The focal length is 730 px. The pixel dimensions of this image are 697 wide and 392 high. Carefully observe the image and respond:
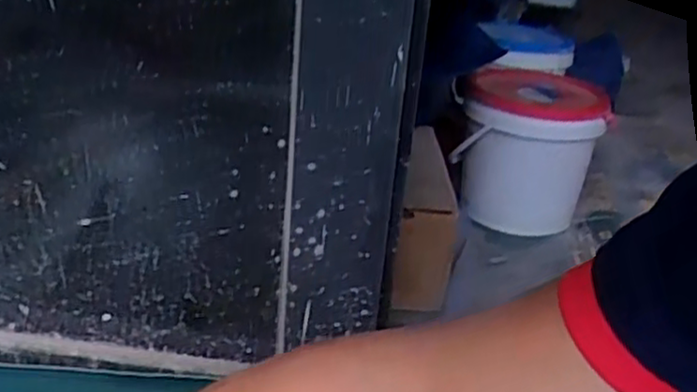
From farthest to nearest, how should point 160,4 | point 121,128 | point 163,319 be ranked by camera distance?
point 163,319 > point 121,128 > point 160,4

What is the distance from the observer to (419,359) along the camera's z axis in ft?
1.172

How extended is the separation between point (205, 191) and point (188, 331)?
0.144 m

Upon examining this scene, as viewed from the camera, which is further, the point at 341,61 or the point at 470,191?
the point at 470,191

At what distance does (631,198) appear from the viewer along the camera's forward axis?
4.031 feet

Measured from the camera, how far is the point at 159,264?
0.640 metres

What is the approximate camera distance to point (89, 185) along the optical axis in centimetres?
61.3

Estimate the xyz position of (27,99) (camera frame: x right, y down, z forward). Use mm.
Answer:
(-256, -77, 582)

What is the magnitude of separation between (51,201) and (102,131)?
0.282ft

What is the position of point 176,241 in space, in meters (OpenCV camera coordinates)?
(-0.148, 0.039, 0.629)

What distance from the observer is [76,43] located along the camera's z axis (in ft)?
1.783

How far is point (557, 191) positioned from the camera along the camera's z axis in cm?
110.1

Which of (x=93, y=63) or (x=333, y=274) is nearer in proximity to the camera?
(x=93, y=63)

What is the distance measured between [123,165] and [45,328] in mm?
200

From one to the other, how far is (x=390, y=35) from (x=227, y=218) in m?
0.211

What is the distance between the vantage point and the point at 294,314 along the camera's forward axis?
0.635m

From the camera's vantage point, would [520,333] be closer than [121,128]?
Yes

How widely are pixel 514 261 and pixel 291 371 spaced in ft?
2.372

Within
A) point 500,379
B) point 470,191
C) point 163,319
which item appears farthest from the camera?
point 470,191

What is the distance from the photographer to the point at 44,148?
60.3 centimetres

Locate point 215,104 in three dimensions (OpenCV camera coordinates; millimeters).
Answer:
(-105, -72, 577)

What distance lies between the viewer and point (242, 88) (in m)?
0.579

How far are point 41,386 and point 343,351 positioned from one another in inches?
15.50
